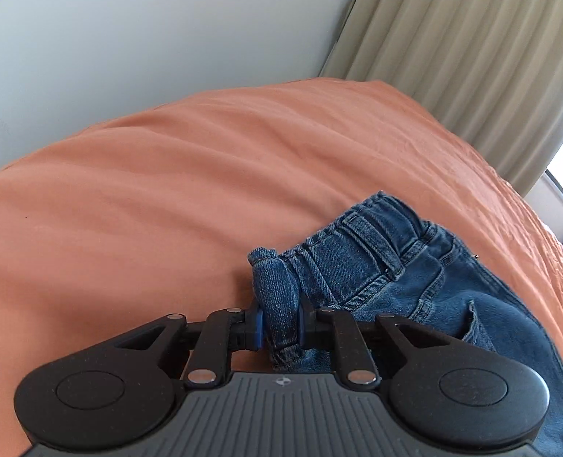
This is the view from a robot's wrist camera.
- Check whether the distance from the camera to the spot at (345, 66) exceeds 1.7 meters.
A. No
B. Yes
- A
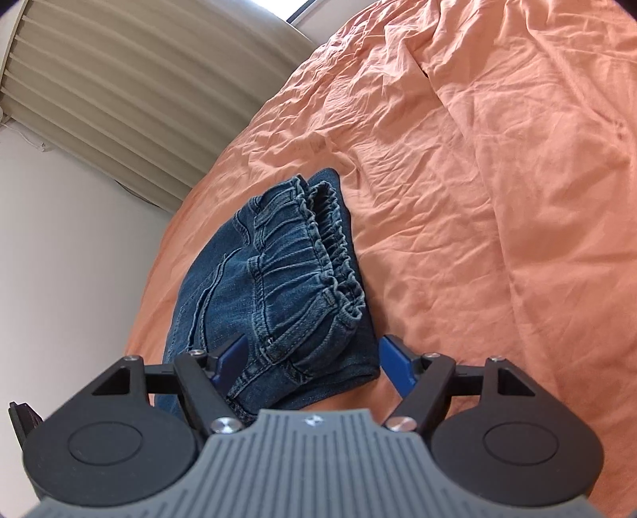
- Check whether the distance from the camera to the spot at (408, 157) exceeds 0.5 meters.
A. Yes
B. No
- B
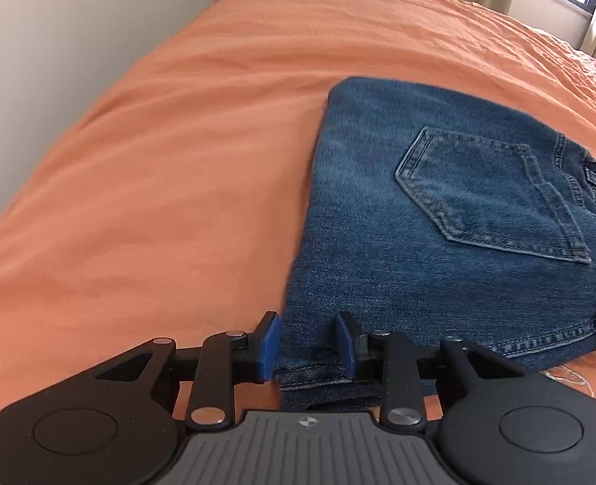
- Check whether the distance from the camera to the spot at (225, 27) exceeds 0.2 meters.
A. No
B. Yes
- B
